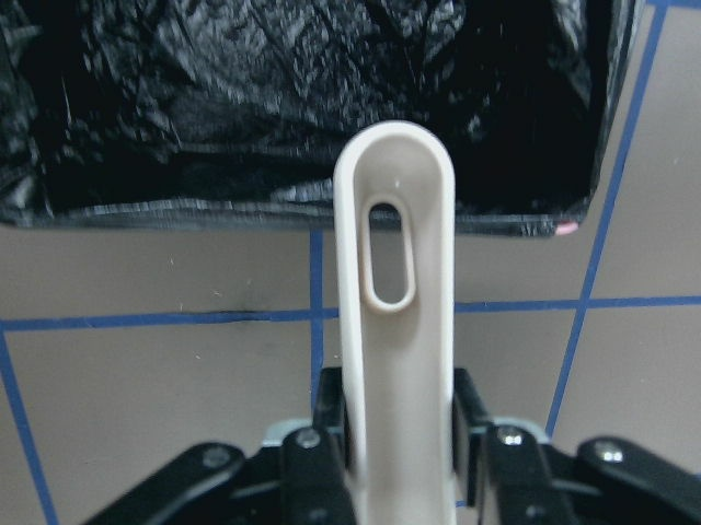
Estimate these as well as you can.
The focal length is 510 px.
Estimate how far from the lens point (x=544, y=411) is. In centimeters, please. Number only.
50.7
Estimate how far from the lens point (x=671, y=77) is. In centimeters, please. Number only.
38.4
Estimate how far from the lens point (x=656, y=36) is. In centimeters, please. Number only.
36.9
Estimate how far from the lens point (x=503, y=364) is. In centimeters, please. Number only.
47.3
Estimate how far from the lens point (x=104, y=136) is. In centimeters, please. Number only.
28.0
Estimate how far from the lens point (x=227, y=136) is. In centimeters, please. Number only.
29.8
